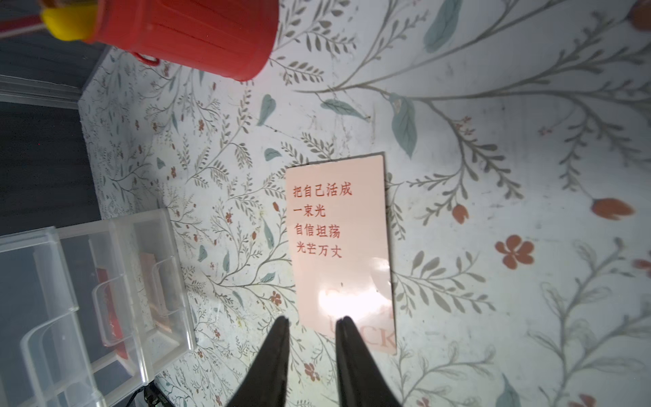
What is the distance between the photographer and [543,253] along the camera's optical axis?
0.115m

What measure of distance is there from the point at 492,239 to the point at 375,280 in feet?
0.257

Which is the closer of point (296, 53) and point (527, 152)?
point (527, 152)

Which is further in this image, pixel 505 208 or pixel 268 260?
pixel 268 260

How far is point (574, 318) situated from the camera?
0.368ft

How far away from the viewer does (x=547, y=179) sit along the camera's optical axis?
4.36 inches

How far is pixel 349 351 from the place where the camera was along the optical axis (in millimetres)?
74

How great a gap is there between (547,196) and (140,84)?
50.4cm

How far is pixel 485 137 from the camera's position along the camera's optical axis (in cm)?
12.2

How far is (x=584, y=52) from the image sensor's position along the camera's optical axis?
98mm

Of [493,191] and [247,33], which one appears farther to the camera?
[247,33]

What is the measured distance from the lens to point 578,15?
0.097m

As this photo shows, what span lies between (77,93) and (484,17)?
3.124 feet

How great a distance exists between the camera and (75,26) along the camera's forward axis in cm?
13.4

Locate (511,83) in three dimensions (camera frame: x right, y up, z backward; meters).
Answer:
(0.098, 0.054, -0.113)

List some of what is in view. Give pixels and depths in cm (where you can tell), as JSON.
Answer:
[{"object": "red card", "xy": [109, 307]}, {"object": "clear drawer", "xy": [88, 299]}, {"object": "pale peach postcard", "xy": [341, 246], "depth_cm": 18.2}, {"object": "red pencil cup", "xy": [197, 35], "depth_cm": 15.9}]

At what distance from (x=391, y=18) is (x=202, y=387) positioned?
1.798 ft

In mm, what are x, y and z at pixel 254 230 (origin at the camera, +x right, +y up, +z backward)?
(-67, -31, -253)
